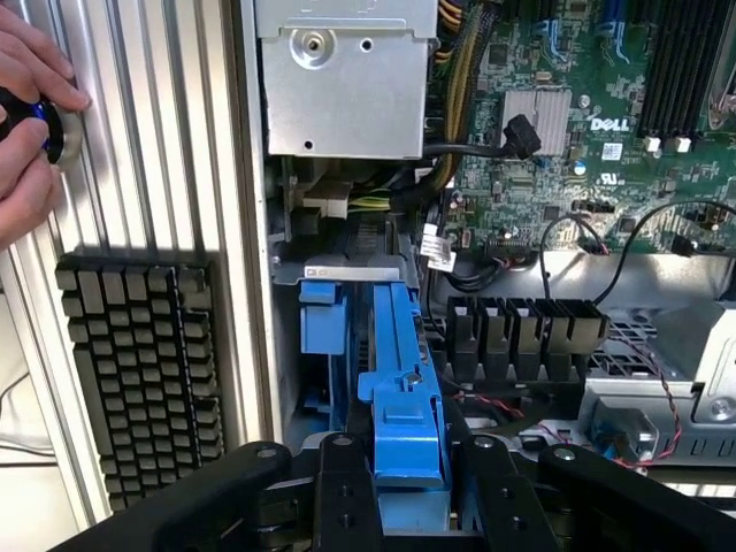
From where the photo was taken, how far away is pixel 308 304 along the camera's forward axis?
0.720ft

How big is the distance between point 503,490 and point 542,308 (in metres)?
0.233

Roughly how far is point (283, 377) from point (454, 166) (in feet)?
0.488

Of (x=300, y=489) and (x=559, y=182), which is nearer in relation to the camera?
(x=300, y=489)

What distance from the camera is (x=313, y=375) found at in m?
0.290

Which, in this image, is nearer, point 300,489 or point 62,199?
point 300,489

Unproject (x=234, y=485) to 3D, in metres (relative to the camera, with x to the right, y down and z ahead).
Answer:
(-0.027, 0.041, 0.090)

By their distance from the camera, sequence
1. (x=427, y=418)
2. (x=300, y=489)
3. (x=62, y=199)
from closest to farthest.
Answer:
1. (x=300, y=489)
2. (x=427, y=418)
3. (x=62, y=199)

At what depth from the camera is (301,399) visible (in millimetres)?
283

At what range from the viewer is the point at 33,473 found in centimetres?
62.7

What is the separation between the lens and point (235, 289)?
1.280ft

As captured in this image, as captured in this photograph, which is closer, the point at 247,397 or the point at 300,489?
the point at 300,489

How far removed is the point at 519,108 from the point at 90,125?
318 mm

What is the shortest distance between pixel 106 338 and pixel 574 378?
14.40 inches

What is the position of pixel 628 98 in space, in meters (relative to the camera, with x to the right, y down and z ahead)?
(0.180, -0.126, 0.308)

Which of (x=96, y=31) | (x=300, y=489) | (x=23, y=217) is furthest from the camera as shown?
(x=96, y=31)

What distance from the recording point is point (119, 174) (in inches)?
14.12

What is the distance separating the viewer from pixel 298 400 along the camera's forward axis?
28.3 centimetres

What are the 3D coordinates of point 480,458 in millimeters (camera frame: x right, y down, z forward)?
(25, 39, 99)

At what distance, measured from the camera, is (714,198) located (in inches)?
13.04

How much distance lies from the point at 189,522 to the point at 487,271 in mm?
298

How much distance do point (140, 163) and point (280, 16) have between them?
24.3cm

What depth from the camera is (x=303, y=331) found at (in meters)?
0.223
